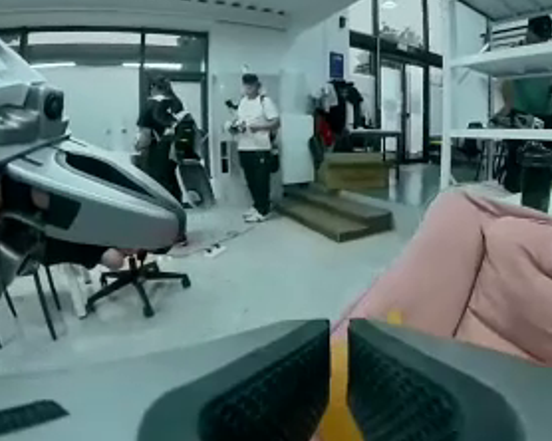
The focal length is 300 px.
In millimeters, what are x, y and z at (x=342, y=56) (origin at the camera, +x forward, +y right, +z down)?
(4659, 1092, -2857)

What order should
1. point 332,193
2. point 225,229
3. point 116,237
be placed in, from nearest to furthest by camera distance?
point 116,237 < point 225,229 < point 332,193

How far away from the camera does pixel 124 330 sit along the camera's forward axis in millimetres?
1674

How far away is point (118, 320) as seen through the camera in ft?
5.754

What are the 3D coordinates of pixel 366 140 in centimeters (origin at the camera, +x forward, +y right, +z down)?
(444.1, 140.2, -125.6)

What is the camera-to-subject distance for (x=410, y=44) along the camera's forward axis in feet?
15.602

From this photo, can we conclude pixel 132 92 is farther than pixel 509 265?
Yes

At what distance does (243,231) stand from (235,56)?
2.696 m

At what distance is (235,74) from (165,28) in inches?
51.79

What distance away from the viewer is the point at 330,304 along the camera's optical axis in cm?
182.4

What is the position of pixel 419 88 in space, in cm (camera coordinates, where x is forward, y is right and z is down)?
(491.7, 270.3, -250.5)

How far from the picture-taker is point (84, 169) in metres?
0.191

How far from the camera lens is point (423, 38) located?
4.738 m

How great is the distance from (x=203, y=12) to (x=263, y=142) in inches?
89.31

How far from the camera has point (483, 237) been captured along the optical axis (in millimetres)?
504

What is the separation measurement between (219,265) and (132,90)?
298.6 cm

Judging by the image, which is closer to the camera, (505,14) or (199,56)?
(505,14)

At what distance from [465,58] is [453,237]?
1.426 metres

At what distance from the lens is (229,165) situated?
4.045 meters

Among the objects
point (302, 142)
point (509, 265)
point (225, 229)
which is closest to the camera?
point (509, 265)

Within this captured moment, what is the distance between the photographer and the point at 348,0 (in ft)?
9.837

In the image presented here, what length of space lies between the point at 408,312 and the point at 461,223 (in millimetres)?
211
